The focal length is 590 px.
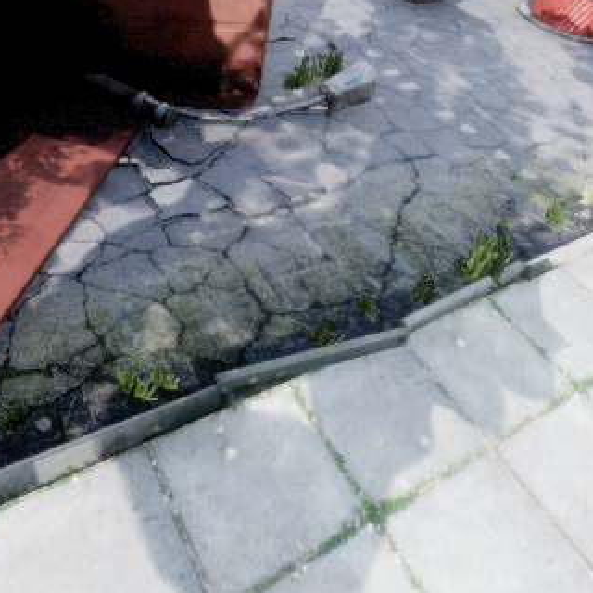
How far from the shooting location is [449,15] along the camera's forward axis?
9.83 meters

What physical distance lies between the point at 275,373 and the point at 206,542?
1096 mm

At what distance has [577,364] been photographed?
15.9 ft

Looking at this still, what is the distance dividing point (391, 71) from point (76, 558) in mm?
6811

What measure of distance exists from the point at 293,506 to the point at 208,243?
7.24ft

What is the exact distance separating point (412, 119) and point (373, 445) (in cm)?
441

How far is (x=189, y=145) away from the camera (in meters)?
5.74

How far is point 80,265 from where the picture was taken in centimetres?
462

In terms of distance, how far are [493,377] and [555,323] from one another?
94 cm

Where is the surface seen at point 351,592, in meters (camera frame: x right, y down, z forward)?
(0.29, 1.51, 3.51)

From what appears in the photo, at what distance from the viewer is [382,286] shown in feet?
16.5

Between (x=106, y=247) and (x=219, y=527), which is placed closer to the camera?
(x=219, y=527)

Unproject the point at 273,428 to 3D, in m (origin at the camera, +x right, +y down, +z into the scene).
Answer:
(-0.14, 0.80, 4.03)

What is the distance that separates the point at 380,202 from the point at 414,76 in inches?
122

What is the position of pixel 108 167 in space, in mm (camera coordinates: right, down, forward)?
(-1694, -1187, 5240)

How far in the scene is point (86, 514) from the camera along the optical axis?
3.51m

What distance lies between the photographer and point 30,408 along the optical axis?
12.6 feet

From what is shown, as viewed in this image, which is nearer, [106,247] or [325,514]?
[325,514]

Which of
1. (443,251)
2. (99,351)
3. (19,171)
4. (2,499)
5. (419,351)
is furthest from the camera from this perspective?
(443,251)

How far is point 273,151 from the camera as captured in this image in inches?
239

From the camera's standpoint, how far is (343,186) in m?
5.88

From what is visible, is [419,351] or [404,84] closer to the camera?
[419,351]

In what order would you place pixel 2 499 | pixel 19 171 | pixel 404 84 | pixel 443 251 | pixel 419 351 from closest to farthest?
pixel 2 499, pixel 419 351, pixel 19 171, pixel 443 251, pixel 404 84
